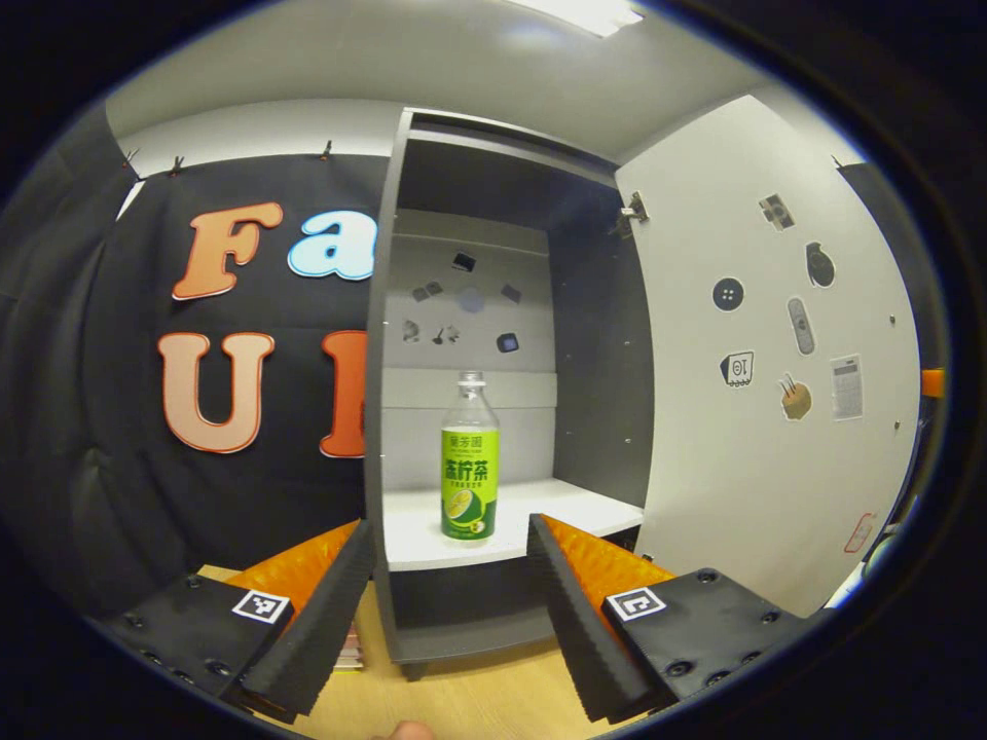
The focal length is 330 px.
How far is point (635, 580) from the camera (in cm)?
7.8
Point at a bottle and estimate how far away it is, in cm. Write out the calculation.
Location: (472, 428)
Opposite edges: (443, 455), (498, 456)
Size in the image = √((498 − 443)² + (456 − 455)²) = 55 px
True size ≈ 5.6 cm
Distance from the camera = focal length × true size ÷ size in the image = 330 × 5.6 ÷ 55 = 33.6 cm
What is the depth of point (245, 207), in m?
0.680
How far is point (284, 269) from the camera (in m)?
0.693
